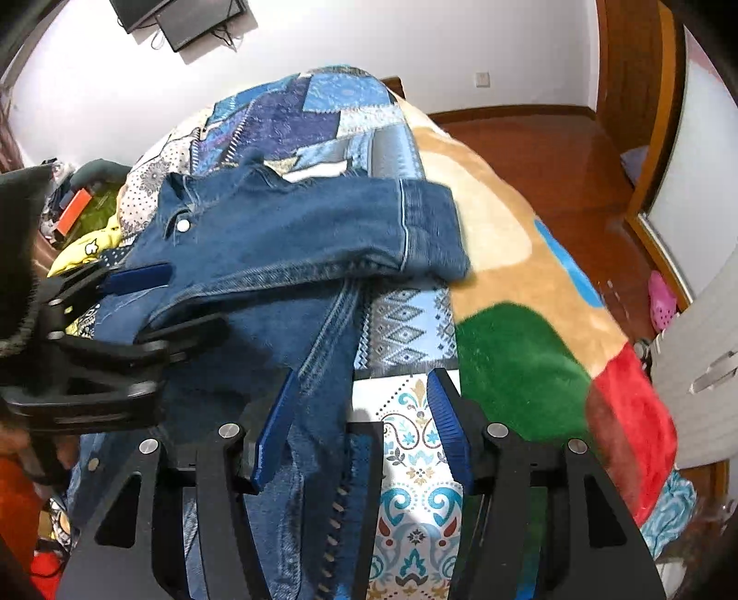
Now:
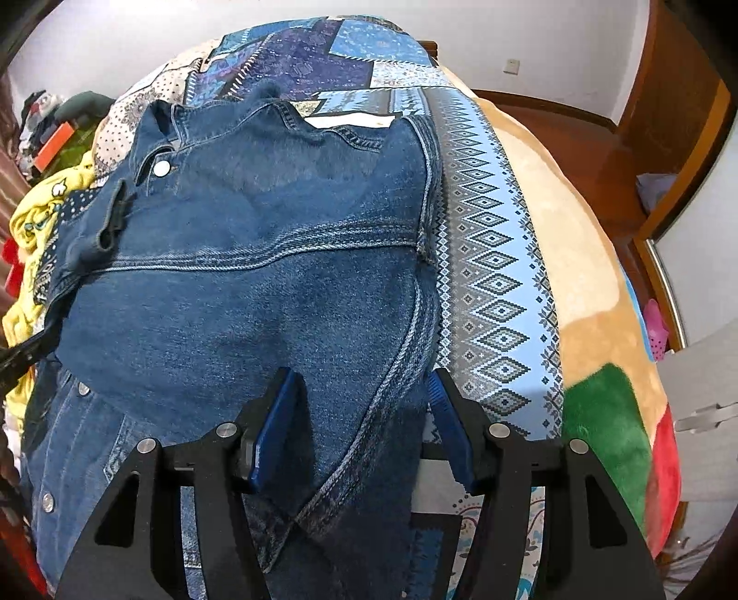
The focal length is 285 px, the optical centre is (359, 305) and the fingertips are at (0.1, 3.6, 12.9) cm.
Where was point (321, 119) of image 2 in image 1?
[294, 174]
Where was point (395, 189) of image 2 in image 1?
[340, 222]
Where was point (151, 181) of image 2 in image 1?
[176, 235]
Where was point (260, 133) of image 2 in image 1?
[250, 193]
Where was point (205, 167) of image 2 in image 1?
[215, 221]
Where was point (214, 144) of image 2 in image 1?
[219, 204]
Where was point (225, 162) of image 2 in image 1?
[228, 216]
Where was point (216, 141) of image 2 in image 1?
[220, 202]
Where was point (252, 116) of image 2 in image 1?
[243, 180]
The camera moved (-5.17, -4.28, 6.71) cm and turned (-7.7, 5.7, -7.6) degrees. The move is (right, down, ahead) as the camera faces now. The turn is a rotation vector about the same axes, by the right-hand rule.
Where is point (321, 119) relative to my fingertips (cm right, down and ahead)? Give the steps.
In image 1: (294, 174)
Lens distortion: large, but it mostly cancels out here
With the camera's turn undone = (294, 174) rotated by (7.7, -5.7, 7.6) degrees = (280, 109)
Parallax in x = 280 - 321 = -41 px
Pixels from centre = 280 - 359 = -79 px
Depth = (focal length * move right - pixels from centre * move ahead) / parallax = (285 * (-5.17) - (-79) * 6.71) / (-41) = (-1473.45 - (-530.09)) / (-41) = -943.36 / (-41) = 23.0 cm
Right of the camera ≈ -3.7 cm
Down from the camera ≈ -17.9 cm
Offset = (right, down, depth) - fingertips = (-3.7, -17.9, 23.0) - (0.1, 3.6, 12.9) = (-3.8, -21.5, 10.1) cm
Would the fingertips close on that exact spot? no
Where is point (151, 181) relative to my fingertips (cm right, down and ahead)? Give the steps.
In image 1: (176, 235)
Lens distortion: too large to triangulate
Estimated depth ≈ 19.8 cm
Right of the camera ≈ -19.8 cm
Down from the camera ≈ -11.9 cm
Offset = (right, down, depth) - fingertips = (-19.8, -11.9, 19.8) - (0.1, 3.6, 12.9) = (-19.9, -15.5, 6.9) cm
Would the fingertips close on that exact spot? no
